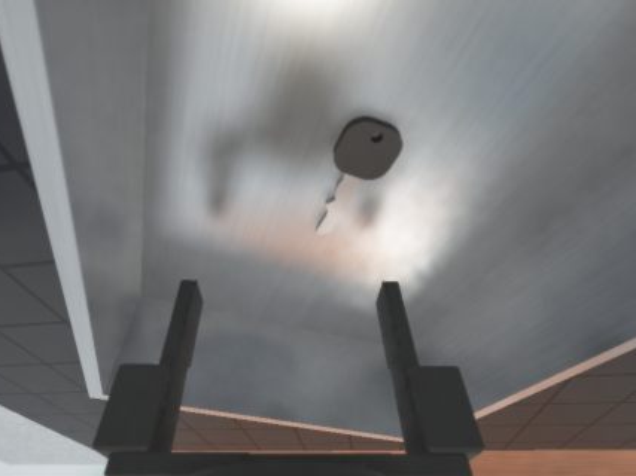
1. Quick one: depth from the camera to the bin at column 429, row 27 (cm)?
10 centimeters
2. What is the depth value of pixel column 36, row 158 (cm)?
7 centimeters
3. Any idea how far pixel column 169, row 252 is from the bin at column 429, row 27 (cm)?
13 centimeters
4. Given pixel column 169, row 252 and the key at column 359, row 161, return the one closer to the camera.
the key at column 359, row 161
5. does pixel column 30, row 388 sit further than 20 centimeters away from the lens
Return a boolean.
true
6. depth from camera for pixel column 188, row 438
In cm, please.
39 centimeters
